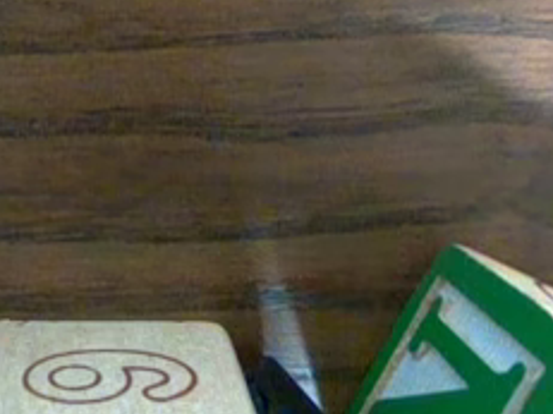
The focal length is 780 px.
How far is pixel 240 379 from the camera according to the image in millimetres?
84

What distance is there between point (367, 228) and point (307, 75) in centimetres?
2.0

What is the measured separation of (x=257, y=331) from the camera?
9.9 centimetres

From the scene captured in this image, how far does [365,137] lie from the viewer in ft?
0.312

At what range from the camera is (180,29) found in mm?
87

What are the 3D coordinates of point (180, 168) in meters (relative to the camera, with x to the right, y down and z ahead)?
(-0.011, -0.004, 0.092)

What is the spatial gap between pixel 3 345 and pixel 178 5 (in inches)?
1.71

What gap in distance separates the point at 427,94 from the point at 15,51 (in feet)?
0.156

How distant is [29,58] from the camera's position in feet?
0.277

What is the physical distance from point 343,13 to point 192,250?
0.107 ft

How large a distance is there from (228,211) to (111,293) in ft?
0.057

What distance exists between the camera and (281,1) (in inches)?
3.49

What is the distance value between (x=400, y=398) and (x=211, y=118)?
0.124ft

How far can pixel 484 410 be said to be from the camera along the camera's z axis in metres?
0.081

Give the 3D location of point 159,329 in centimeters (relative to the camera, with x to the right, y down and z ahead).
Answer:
(-1.4, 1.5, 9.4)

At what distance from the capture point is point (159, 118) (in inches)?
3.52

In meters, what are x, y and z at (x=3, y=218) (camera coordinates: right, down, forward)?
(-0.032, 0.002, 0.089)

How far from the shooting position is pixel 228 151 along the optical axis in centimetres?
9.2
